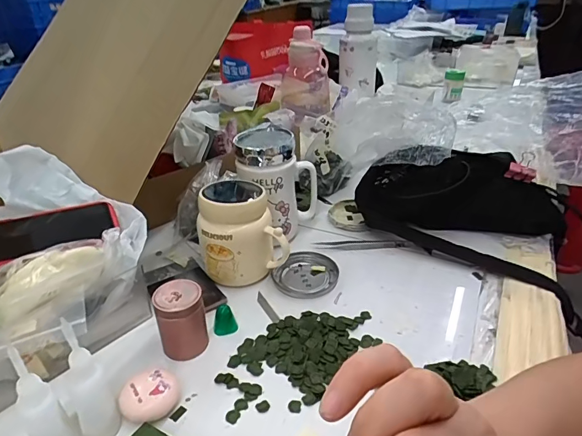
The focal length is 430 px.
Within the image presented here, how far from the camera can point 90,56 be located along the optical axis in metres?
0.744

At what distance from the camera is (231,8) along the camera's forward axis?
1.596 ft

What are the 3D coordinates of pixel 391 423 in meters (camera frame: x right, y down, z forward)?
(0.035, 0.071, 0.148)

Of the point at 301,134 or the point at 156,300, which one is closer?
the point at 156,300

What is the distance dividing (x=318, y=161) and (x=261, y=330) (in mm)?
316

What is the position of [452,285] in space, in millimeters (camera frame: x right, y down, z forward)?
(187, 79, 495)

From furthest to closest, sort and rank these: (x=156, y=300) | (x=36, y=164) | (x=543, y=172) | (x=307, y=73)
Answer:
(x=307, y=73) > (x=543, y=172) > (x=36, y=164) > (x=156, y=300)

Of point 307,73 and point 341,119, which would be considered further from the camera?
point 307,73

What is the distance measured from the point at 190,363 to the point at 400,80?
1278mm

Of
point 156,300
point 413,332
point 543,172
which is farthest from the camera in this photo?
point 543,172

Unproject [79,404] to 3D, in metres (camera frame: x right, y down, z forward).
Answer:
(-0.162, 0.143, 0.326)

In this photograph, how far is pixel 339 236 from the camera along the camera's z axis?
58.7 cm

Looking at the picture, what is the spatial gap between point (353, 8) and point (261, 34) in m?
0.260

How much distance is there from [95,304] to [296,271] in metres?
0.229

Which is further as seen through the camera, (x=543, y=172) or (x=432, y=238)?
(x=543, y=172)

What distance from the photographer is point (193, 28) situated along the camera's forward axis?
0.525m

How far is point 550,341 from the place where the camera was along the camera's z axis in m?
0.416

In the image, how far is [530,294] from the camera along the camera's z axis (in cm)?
47.4

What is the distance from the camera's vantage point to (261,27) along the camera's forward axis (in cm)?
113.9

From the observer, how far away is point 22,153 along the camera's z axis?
0.486m

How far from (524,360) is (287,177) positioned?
12.39 inches

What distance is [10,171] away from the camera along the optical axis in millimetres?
469

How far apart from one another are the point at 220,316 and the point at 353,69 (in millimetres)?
914
